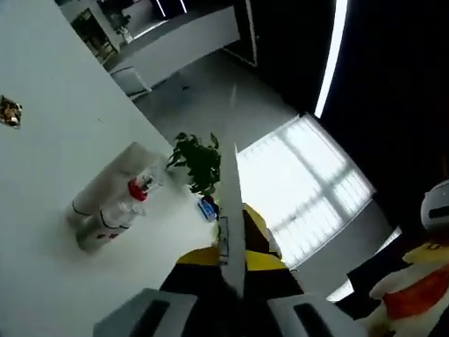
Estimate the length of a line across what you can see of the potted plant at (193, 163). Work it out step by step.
Real span ≈ 33.4 cm
Endpoints: (192, 192), (195, 136)
Apparent span = sqrt((195 - 192)^2 + (192 - 136)^2) = 56 px
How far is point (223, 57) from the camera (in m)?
3.587
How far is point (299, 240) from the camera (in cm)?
216.2
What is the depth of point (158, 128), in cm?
307.2
